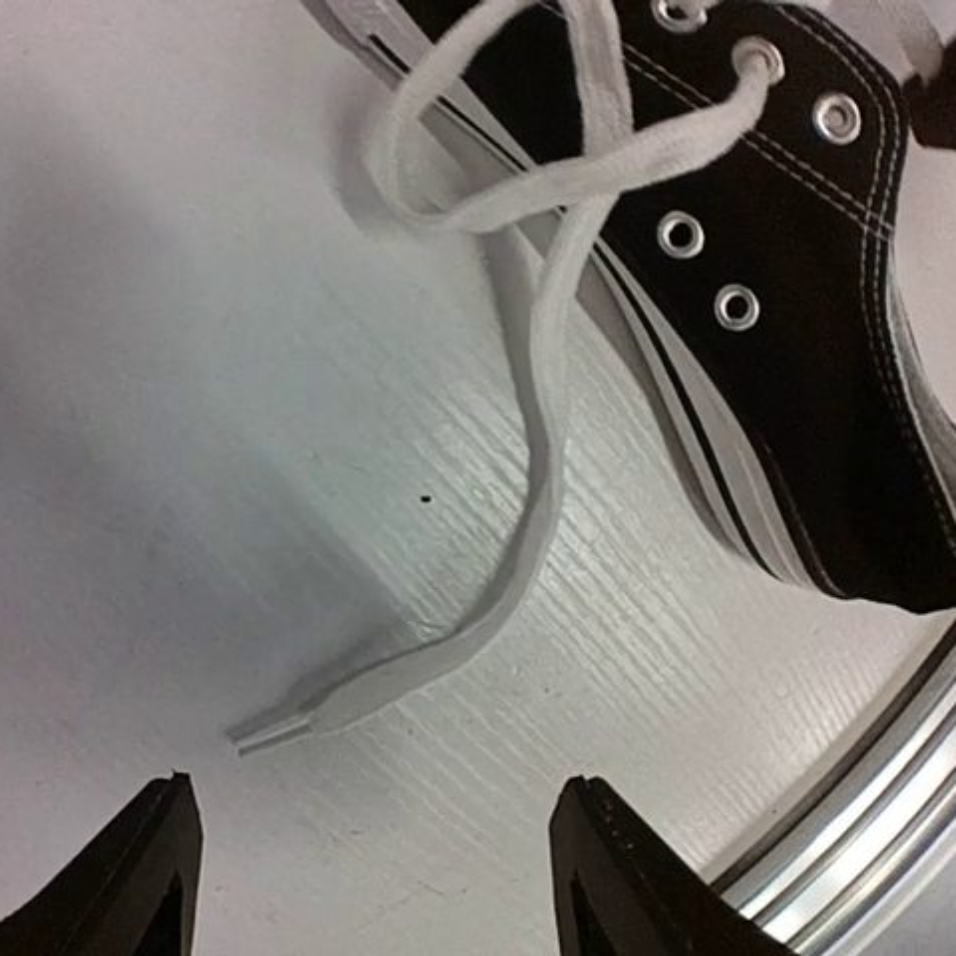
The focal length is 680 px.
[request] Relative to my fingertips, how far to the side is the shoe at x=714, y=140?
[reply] 5.4cm right
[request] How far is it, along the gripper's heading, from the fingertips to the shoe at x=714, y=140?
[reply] 4.6cm
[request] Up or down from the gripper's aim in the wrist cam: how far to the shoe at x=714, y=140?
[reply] 9.5cm up
